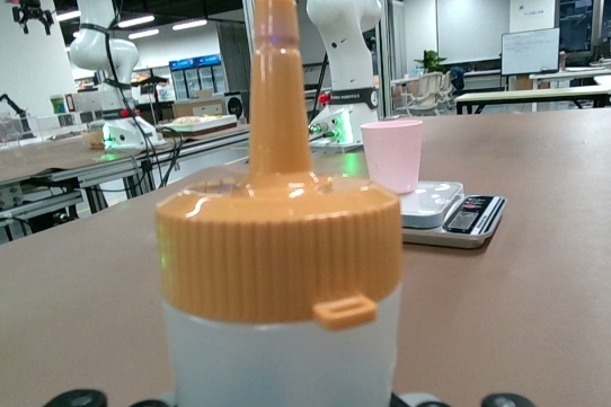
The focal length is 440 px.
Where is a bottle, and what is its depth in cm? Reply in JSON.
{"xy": [281, 258], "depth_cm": 7.5}
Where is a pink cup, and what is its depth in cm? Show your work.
Position in the image: (393, 141)
Edge pixels: (365, 156), (419, 156)
Size in pixels = 419 - 365 = 54 px
Actual size ≈ 6.5 cm
Depth = focal length × actual size / size in pixels = 440 × 6.5 / 54 = 53.0 cm
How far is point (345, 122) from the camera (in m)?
1.12
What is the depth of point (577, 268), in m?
0.39
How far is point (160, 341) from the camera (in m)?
0.34
